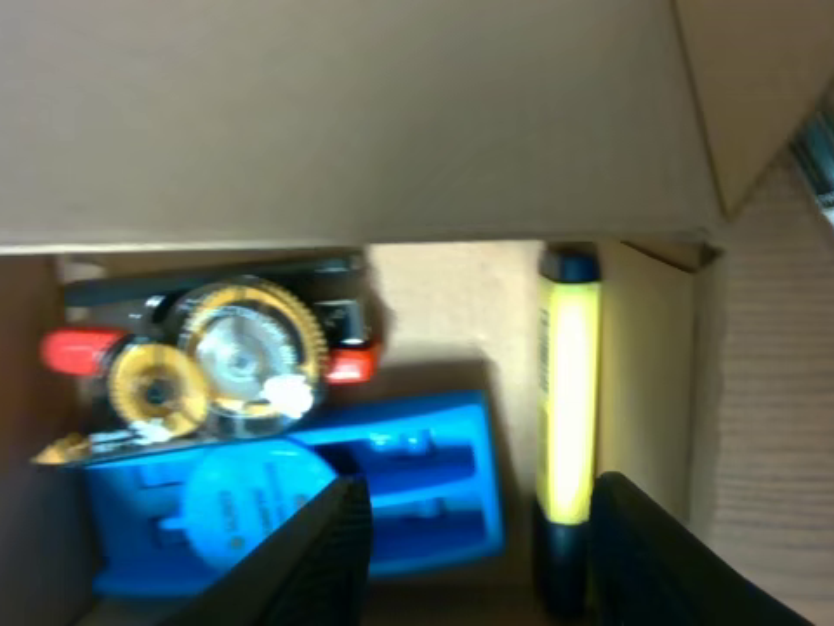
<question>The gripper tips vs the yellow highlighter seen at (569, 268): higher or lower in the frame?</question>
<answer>In the frame, the gripper tips appear lower than the yellow highlighter seen at (569, 268).</answer>
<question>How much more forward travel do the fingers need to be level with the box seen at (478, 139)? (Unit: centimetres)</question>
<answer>About 2.0 centimetres.</answer>
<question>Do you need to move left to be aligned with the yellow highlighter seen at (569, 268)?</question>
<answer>no</answer>
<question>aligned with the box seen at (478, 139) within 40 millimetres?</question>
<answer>no</answer>
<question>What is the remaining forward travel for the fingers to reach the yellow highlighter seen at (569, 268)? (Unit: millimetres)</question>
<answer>83 millimetres or so.</answer>
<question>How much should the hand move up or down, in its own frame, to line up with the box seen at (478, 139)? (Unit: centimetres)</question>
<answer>It's 5.9 centimetres up.</answer>
